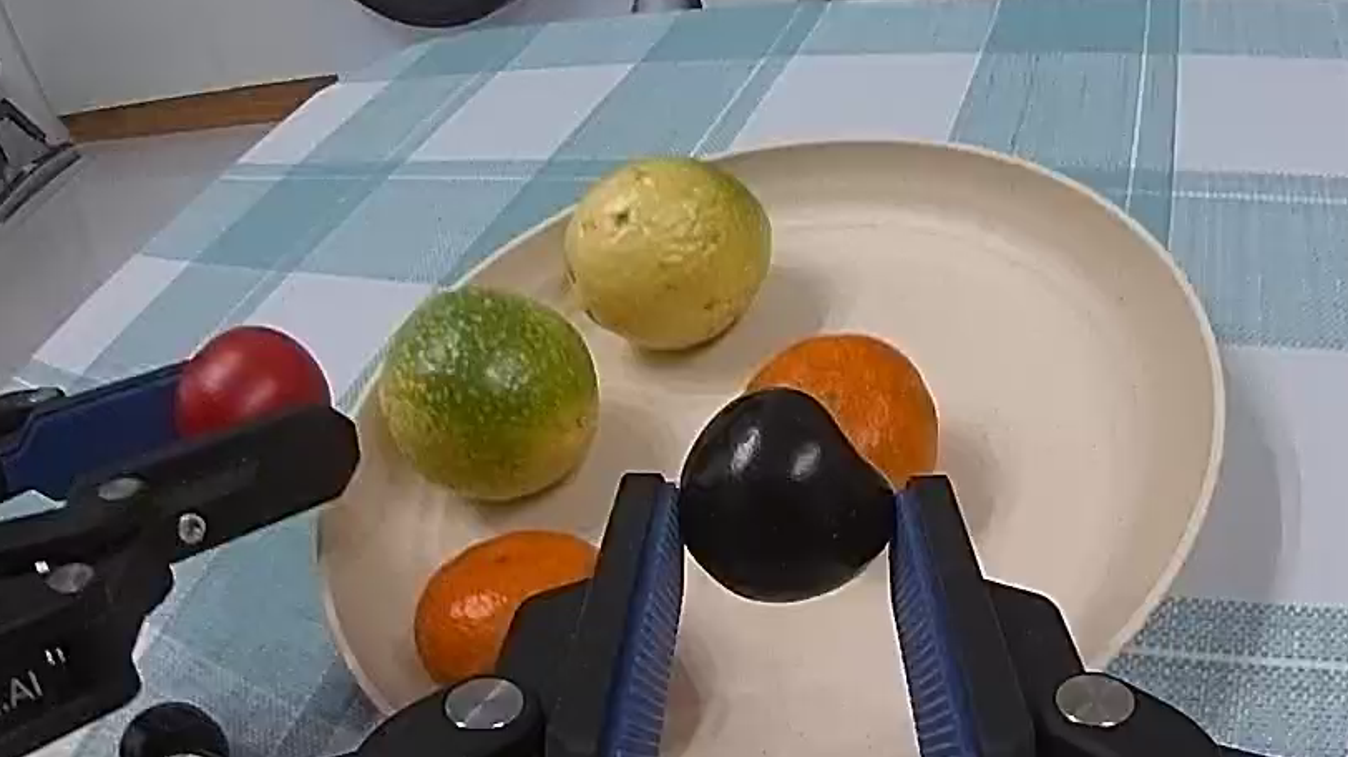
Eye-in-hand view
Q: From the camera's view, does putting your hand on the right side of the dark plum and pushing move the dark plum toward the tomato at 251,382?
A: Yes.
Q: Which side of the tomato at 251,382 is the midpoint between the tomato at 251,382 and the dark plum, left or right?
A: Right.
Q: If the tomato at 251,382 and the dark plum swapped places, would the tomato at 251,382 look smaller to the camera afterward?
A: No.
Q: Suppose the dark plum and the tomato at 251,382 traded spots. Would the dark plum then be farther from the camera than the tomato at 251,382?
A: Yes.
